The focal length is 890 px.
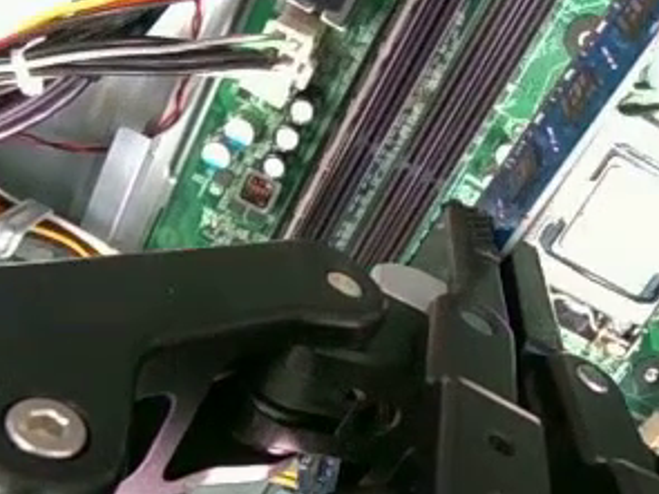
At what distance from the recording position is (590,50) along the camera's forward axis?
0.762ft

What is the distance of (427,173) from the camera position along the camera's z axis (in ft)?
0.815

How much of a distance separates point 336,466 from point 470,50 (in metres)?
0.147

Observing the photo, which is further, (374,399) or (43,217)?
(43,217)

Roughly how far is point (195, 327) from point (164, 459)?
0.67 inches

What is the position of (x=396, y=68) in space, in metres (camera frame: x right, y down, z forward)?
(0.018, -0.046, 0.237)

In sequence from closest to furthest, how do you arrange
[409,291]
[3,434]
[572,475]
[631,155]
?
[3,434], [572,475], [409,291], [631,155]

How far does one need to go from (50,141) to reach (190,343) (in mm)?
199

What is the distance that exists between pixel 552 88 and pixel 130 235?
0.135m

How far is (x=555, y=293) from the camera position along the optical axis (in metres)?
0.259

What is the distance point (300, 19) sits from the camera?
22.8 cm

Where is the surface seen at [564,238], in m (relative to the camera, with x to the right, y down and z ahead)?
(0.067, -0.002, 0.249)

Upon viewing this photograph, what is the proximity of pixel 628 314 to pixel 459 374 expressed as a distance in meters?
0.164

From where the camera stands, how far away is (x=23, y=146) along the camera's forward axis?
0.923ft

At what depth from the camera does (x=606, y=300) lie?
0.255 meters

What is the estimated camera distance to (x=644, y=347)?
265mm

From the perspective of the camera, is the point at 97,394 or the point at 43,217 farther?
the point at 43,217

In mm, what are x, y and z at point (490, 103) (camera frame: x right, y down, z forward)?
(43, -38, 239)

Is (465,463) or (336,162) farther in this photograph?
(336,162)

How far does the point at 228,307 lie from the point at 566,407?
0.048 m

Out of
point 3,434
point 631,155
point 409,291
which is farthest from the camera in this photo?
point 631,155

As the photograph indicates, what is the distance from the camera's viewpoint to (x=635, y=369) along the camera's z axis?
0.269m

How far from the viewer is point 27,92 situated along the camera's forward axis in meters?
0.200
